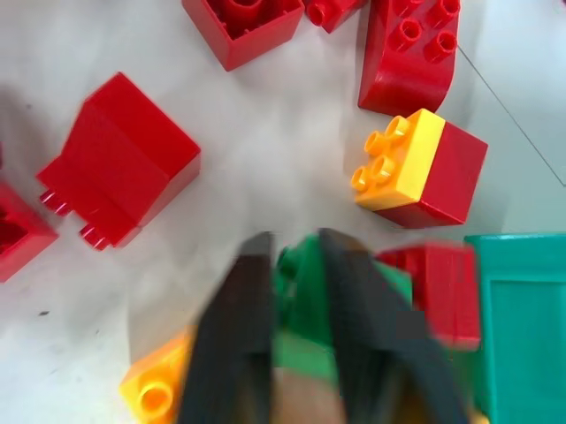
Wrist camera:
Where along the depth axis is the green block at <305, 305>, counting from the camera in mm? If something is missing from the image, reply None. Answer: 92
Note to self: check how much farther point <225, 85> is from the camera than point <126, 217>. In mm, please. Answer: 28
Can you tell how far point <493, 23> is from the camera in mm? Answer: 164
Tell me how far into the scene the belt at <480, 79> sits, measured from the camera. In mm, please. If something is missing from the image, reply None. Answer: None
